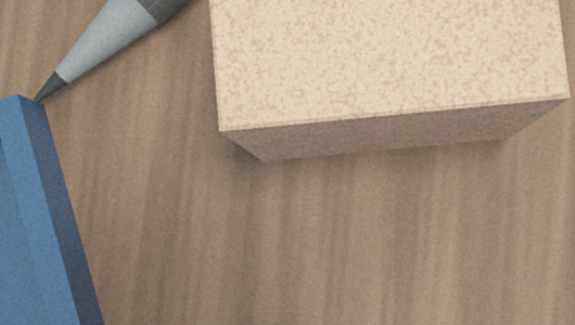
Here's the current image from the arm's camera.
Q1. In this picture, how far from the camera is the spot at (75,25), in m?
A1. 0.263 m

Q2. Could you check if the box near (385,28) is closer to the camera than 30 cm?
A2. Yep

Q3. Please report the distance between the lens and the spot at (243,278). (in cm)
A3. 25.2 cm

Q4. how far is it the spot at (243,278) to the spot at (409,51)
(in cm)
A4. 10.3 cm

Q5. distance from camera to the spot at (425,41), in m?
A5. 0.175 m

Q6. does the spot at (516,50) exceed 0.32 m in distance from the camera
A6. Nope

